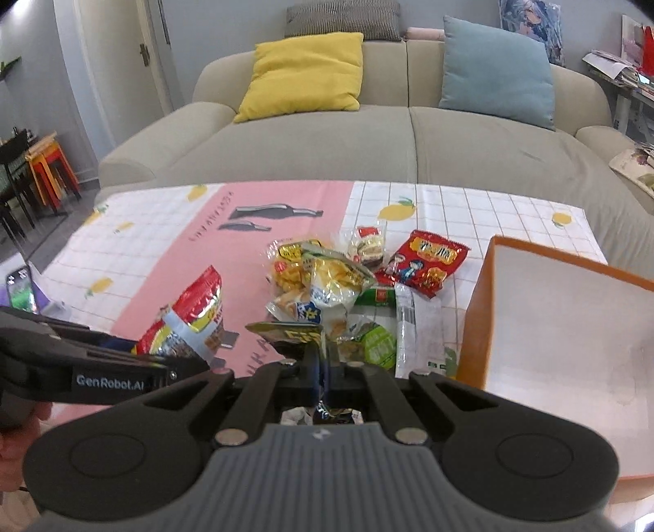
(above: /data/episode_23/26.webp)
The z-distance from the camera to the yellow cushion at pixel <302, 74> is 35.5 in.
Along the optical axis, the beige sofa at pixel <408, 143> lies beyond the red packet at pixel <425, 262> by 13.7 in.
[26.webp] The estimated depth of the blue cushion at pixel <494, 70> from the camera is 30.3 in.
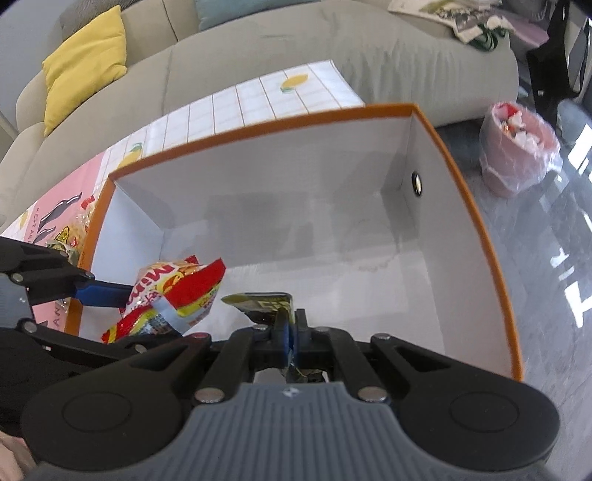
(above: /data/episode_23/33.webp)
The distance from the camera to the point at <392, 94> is 22.0 in.
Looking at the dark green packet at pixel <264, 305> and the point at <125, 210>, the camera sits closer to the dark green packet at pixel <264, 305>.
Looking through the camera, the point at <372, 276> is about 9.8 in away.
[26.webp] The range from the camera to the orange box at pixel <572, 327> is 10.8 in.
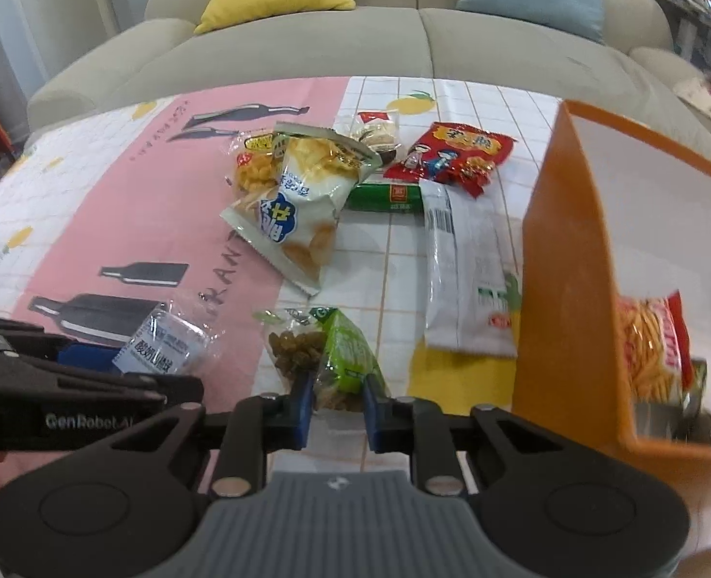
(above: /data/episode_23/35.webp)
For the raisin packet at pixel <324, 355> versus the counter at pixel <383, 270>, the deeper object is the counter.
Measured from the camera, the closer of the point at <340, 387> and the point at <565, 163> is the point at <340, 387>.
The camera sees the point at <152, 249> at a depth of 11.0 in.
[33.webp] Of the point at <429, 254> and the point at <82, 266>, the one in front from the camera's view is the point at <82, 266>.
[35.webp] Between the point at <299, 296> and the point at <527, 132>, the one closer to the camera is the point at <299, 296>.
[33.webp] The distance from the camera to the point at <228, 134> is 8.2 in.
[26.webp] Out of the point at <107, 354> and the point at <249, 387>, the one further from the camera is the point at <107, 354>.
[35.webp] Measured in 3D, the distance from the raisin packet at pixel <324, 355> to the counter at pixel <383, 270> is 4.9 in.
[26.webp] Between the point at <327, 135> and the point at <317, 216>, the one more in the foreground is the point at <317, 216>.
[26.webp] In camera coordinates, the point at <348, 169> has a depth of 24.7 in.
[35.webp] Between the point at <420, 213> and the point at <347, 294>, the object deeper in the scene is the point at <420, 213>.
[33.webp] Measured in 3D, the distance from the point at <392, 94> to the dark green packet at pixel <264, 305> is 24.7 in.
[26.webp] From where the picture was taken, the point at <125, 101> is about 75.8 in away.
